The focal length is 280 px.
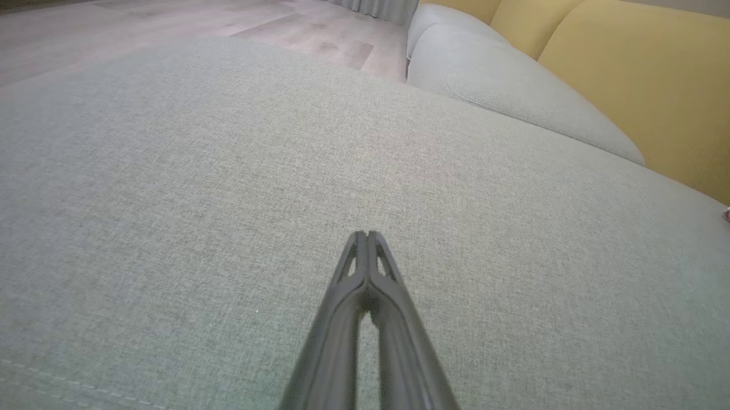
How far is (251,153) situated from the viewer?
0.674 ft

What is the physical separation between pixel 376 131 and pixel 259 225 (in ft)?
0.49

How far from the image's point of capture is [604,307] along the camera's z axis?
0.612ft

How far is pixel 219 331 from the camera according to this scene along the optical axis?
131 millimetres

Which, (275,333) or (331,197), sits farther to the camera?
(331,197)

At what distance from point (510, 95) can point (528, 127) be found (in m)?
0.29

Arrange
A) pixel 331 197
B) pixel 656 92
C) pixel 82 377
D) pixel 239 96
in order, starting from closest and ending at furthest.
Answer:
pixel 82 377 < pixel 331 197 < pixel 239 96 < pixel 656 92

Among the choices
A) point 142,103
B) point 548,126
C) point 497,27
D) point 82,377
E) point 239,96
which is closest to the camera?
point 82,377

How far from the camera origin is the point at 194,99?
0.24m

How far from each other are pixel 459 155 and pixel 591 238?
0.13m

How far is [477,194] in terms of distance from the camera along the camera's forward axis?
0.763ft

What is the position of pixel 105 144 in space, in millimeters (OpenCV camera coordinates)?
(-178, -50, 184)

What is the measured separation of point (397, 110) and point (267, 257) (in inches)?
9.10

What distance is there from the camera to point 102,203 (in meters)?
0.15

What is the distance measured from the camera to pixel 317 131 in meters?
0.24

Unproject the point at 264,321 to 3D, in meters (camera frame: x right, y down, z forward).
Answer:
(-0.050, 0.052, 0.137)

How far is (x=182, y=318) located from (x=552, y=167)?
1.165ft

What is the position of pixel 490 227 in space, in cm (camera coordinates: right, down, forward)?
(9.4, 0.8, 20.9)

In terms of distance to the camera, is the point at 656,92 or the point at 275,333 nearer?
the point at 275,333

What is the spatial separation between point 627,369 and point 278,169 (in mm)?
262

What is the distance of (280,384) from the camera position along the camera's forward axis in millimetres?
123

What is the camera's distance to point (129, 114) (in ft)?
0.69

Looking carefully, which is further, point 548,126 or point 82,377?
point 548,126
